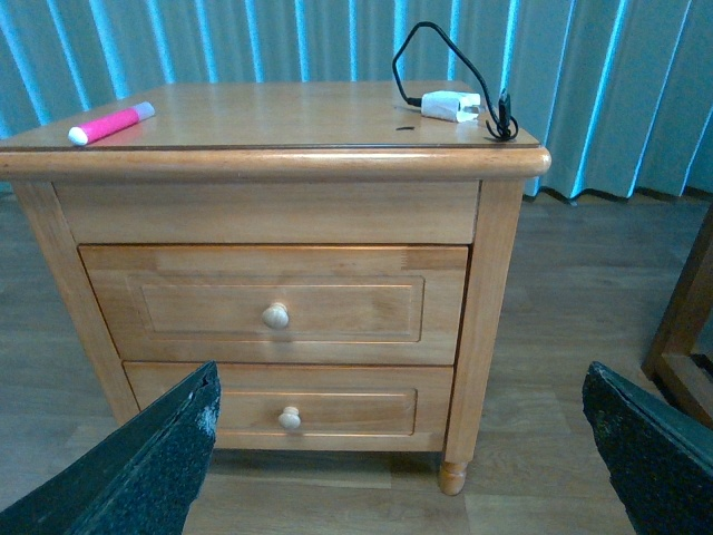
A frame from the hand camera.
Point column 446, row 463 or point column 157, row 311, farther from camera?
point column 446, row 463
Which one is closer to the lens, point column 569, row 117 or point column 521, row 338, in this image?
point column 521, row 338
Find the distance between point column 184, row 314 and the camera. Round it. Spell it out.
eighteen inches
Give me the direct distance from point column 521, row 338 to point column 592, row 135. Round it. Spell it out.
thirty-two inches
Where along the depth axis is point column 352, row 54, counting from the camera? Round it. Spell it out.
forty-nine inches
